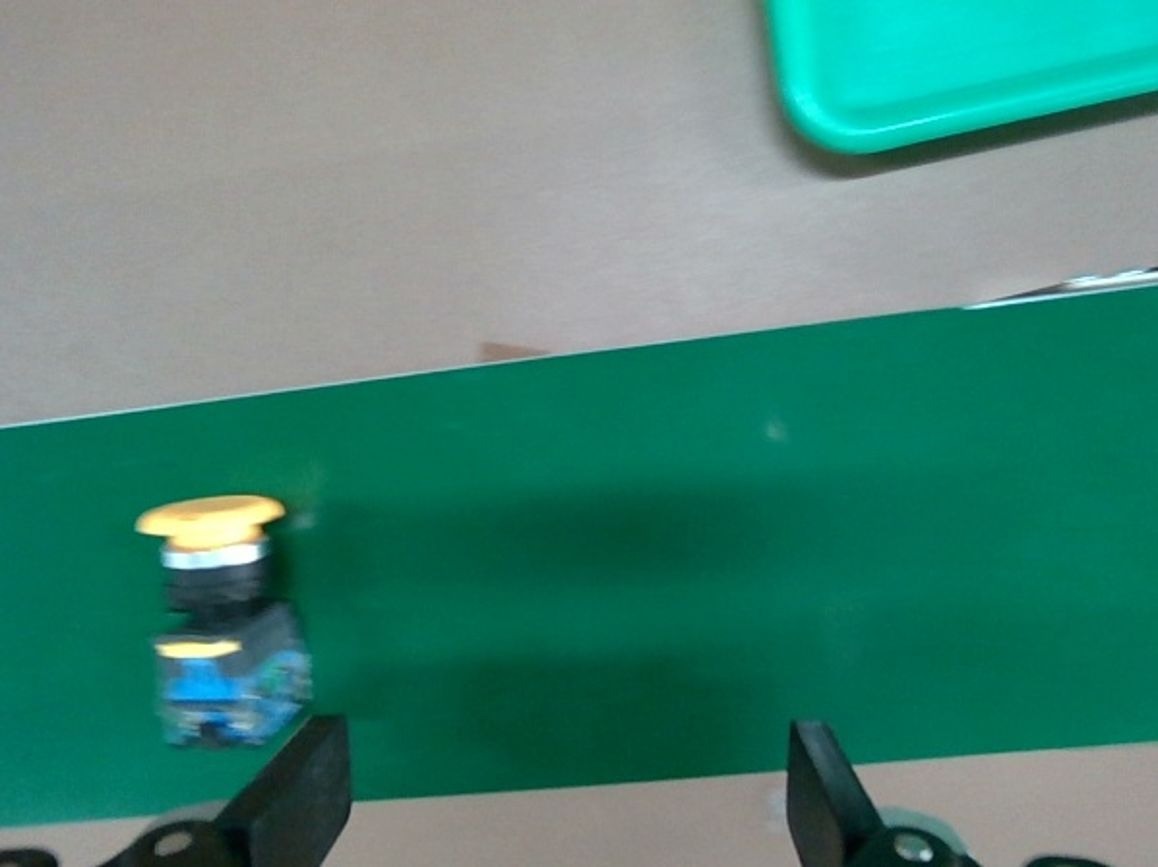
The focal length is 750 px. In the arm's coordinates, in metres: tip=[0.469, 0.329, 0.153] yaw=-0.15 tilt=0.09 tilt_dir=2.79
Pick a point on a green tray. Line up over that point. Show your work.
Green tray: at (988, 66)
Going straight down, the gripper lands at: (613, 618)
Gap right in the image ≈ 0.142 m
Gap up in the image ≈ 0.198 m
Image right, in the arm's axes = (cos(yaw), sin(yaw)) = (cos(-0.15), sin(-0.15)) = (0.989, -0.149)
Image up, in the arm's axes = (-sin(yaw), cos(yaw)) = (0.149, 0.989)
Move = gap right × image right + gap up × image up = 0.142 × (0.989, -0.149) + 0.198 × (0.149, 0.989) = (0.170, 0.175) m
New position = tip + move = (0.469, 0.329) + (0.170, 0.175) = (0.639, 0.504) m
Length of the move = √(0.170² + 0.175²) = 0.244 m
Lined up to begin with (within 0.02 m)? 0.244 ≥ 0.02, so no
